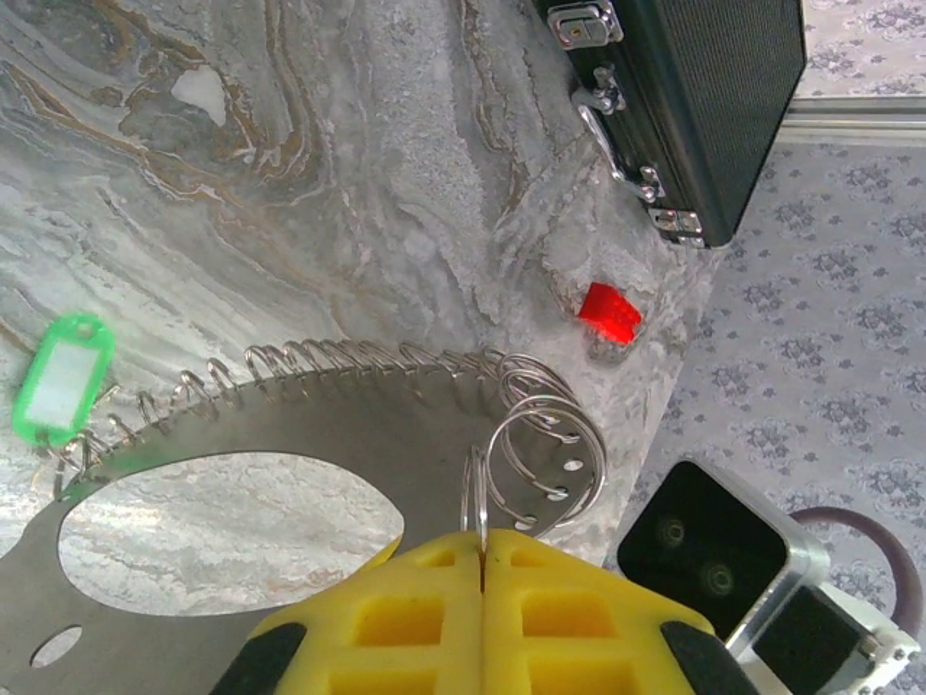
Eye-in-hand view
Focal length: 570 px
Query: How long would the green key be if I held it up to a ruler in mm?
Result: It comes to about 53 millimeters.
